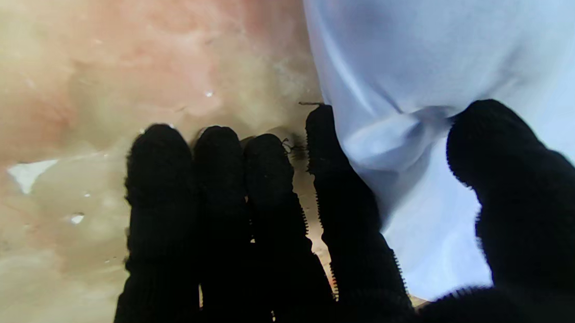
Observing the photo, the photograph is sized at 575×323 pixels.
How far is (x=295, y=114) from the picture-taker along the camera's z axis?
0.383 feet

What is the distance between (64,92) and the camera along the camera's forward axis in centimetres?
8.5

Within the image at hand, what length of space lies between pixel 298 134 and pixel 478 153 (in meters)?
0.07

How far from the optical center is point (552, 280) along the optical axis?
47 mm

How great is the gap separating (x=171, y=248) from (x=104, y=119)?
0.05 meters

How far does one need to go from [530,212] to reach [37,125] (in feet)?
0.43

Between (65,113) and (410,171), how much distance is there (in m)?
0.11

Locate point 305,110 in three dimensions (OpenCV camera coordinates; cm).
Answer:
(0.8, -2.1, 11.8)

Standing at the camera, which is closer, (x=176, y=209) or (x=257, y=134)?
(x=176, y=209)

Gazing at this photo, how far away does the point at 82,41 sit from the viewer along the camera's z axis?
79 mm

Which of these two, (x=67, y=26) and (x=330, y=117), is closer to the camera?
(x=67, y=26)

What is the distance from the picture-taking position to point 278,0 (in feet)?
0.29

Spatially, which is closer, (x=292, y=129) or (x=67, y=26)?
(x=67, y=26)

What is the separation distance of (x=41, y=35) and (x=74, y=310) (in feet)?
0.45

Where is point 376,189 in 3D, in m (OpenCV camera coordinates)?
(0.031, 0.010, 0.098)

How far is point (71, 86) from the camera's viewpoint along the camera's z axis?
84mm

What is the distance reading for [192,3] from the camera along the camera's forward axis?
0.08 meters

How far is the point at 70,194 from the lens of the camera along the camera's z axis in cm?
10.6

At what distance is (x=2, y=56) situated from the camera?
76 millimetres

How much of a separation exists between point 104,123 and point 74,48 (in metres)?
0.02

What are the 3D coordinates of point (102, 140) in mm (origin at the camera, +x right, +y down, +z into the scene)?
(-62, -7, 97)
